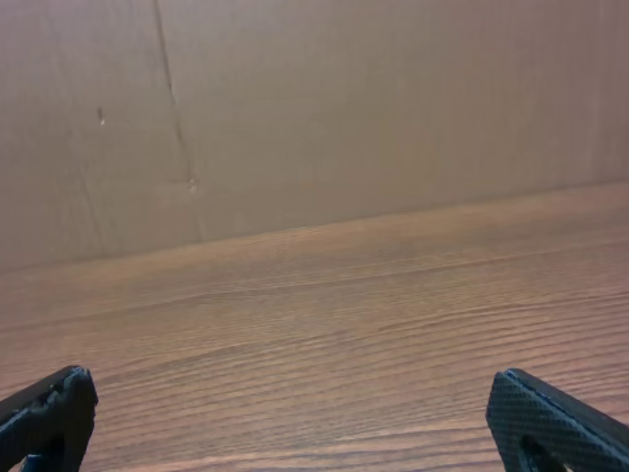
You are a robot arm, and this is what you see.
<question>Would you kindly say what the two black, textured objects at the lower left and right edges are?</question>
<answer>The gripper's fingers</answer>
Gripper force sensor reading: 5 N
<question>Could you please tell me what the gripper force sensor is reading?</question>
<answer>5 N</answer>
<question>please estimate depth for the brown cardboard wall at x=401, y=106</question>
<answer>60.1 centimeters</answer>
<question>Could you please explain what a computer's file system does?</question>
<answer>A file system organises how data is stored, named and retrieved on a storage device.</answer>
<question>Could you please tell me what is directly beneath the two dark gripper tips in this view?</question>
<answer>A brown wood-grain surface</answer>
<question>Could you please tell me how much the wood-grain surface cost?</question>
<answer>Sorry, the photo can't show that.</answer>
